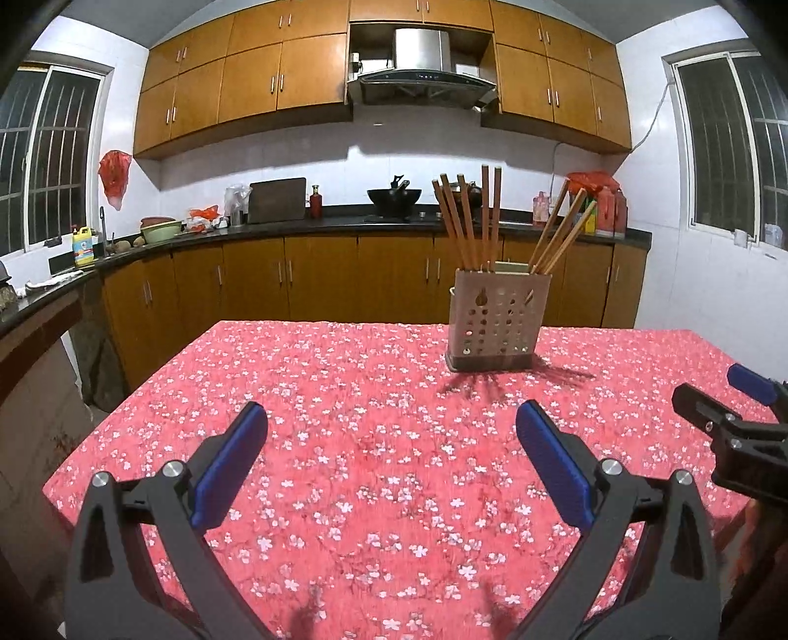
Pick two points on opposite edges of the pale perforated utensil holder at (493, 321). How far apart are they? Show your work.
Physical size ≈ 15.5 cm
Opposite edges: (494, 370), (503, 262)
Size in the image = sqrt((503 - 494)^2 + (370 - 262)^2) = 108 px
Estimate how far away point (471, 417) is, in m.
0.32
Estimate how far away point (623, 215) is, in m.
1.62
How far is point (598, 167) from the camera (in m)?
1.82
